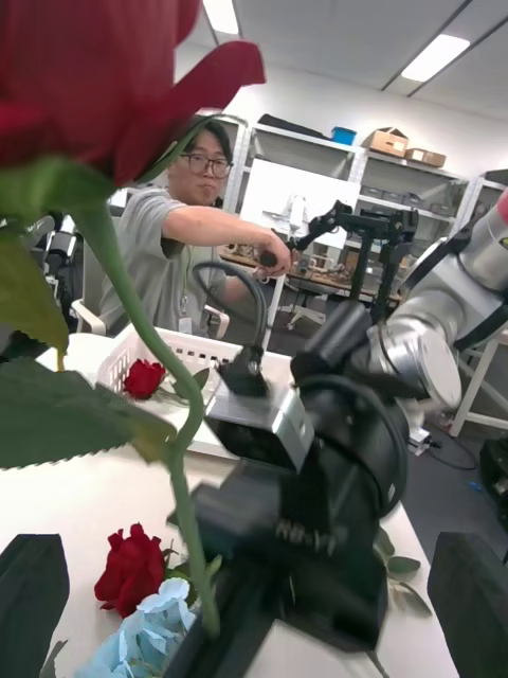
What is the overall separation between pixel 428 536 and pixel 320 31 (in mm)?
4063

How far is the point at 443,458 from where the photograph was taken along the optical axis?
2426 mm

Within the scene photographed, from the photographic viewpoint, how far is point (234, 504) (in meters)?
0.219

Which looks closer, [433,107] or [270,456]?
[270,456]

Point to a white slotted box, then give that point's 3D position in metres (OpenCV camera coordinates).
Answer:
(133, 349), at (-0.237, 0.019, 0.837)

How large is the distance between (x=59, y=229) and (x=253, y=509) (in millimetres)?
2300

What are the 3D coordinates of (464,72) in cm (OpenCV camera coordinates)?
(189.9, -238.9, 366.9)

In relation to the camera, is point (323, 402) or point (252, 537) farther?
point (323, 402)

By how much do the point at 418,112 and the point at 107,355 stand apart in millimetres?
4797

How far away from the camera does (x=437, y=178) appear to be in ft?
13.432

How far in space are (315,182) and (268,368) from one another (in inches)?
95.48

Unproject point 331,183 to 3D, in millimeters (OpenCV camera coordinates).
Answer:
(570, -1109, 2947)

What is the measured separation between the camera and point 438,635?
18.74 inches

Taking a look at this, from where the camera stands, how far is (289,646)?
1.391ft

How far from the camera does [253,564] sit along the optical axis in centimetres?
20.6

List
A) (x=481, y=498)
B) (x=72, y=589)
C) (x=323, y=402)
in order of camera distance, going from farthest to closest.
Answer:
(x=481, y=498)
(x=72, y=589)
(x=323, y=402)

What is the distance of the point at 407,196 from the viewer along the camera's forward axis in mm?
4165

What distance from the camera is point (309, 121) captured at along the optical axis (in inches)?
177.36
